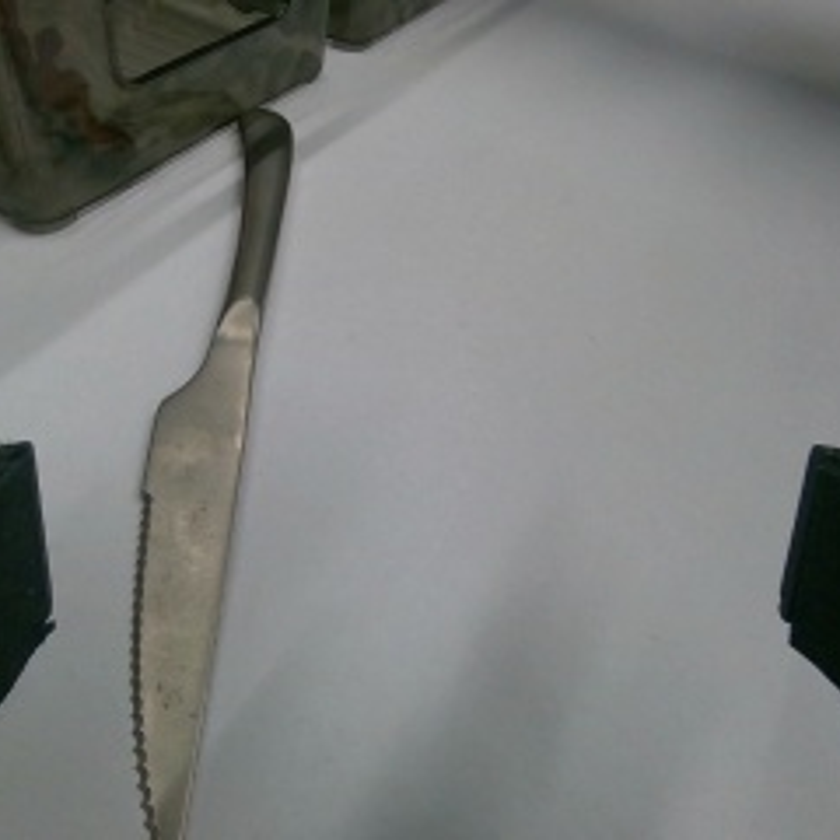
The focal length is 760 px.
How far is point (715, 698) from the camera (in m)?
0.147
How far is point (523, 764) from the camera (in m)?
0.134
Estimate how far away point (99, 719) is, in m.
0.131
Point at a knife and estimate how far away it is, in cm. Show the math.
Pixel: (201, 432)
Edge pixels: (150, 466), (236, 479)
Size in pixels = √((236 - 150)² + (479 - 466)²) = 87 px
Physical size ≈ 1.9 cm
Depth = focal length × physical size / size in pixels = 760 × 1.9 / 87 = 16.6 cm
